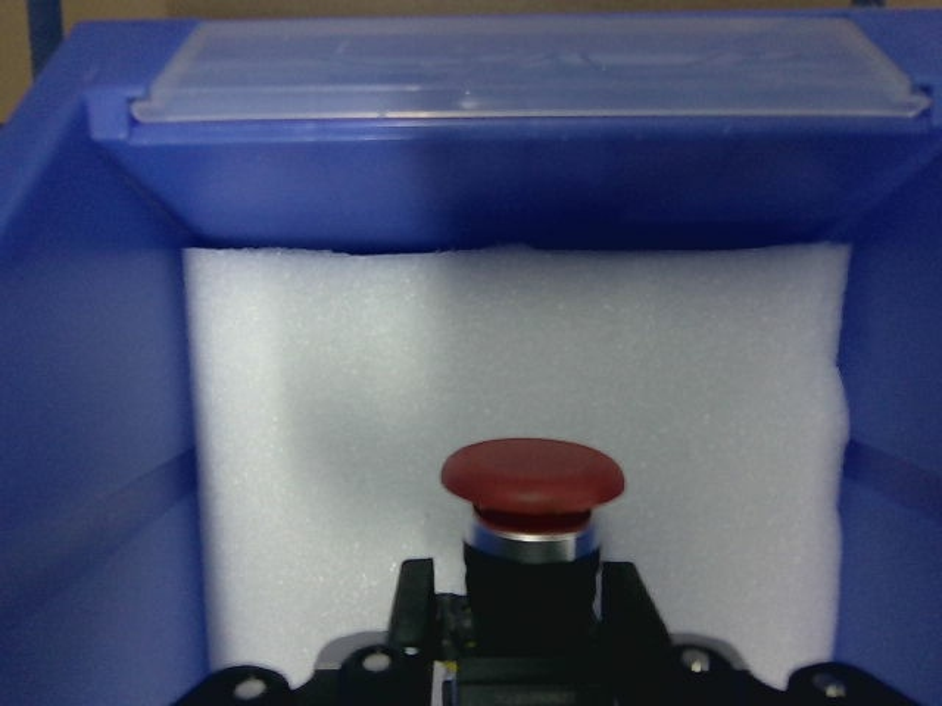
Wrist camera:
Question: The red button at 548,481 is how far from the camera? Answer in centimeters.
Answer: 14.7 cm or so.

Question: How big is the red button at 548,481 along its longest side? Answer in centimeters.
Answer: That's around 3.9 cm.

